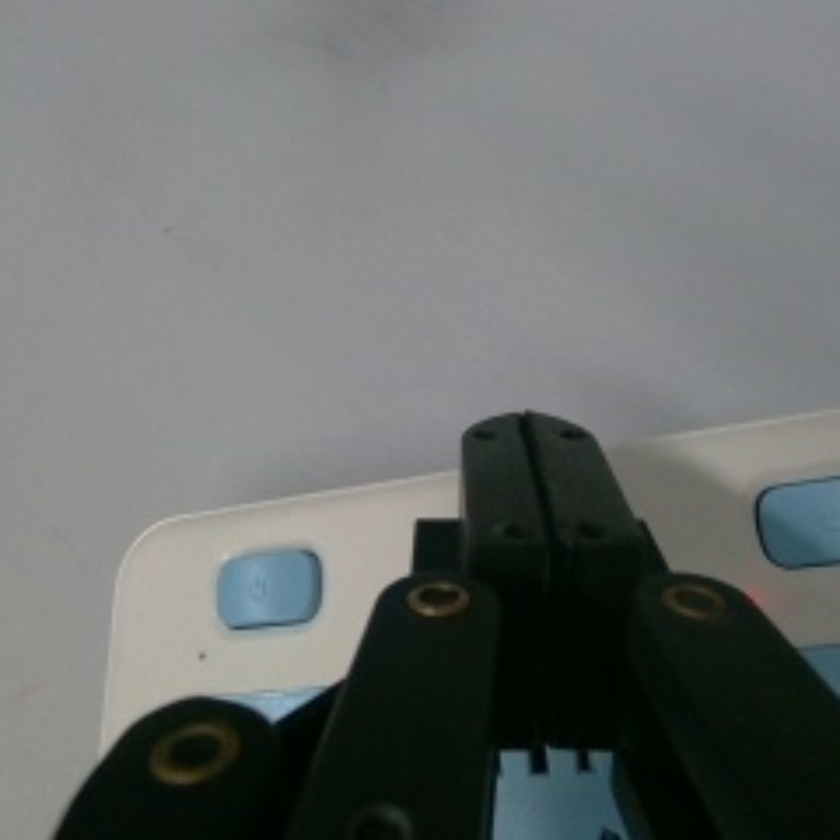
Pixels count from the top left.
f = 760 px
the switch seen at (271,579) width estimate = 1cm
